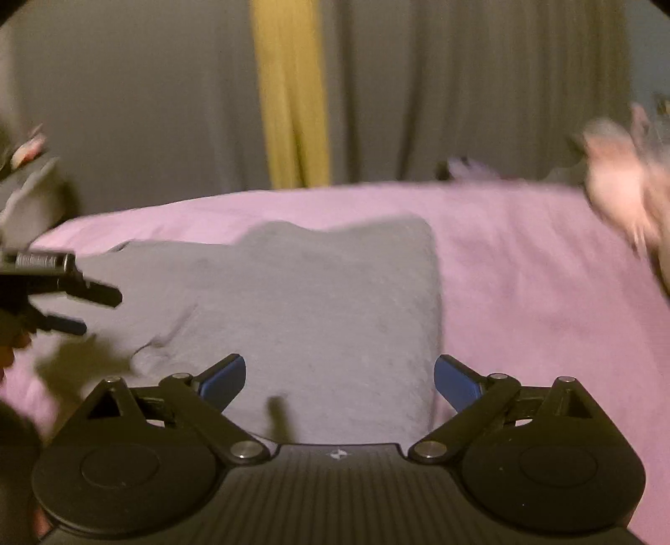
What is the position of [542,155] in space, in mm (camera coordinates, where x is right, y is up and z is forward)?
(880, 554, 1102)

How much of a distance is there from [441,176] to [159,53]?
48.95 inches

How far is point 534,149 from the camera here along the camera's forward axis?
1.090m

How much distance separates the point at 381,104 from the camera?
1.019 metres

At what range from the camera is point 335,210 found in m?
0.451

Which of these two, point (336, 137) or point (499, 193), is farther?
point (336, 137)

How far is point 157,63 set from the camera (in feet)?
2.687

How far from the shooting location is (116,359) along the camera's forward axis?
0.746 ft

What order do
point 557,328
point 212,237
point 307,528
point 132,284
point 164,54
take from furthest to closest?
point 164,54 > point 212,237 > point 132,284 > point 557,328 > point 307,528

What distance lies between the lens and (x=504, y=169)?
1166 millimetres

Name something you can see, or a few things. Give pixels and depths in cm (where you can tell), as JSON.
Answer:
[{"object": "pink bed", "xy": [524, 268], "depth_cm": 29.8}, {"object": "grey pants", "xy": [318, 302]}]

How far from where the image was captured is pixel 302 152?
3.774 ft

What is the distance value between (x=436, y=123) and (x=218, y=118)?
830mm

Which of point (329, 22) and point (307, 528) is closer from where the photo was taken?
point (307, 528)

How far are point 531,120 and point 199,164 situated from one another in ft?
4.527

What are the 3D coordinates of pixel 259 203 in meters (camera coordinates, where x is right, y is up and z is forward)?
(-0.137, 0.128, 0.496)

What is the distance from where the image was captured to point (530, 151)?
1101 mm

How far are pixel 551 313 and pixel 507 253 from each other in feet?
0.337
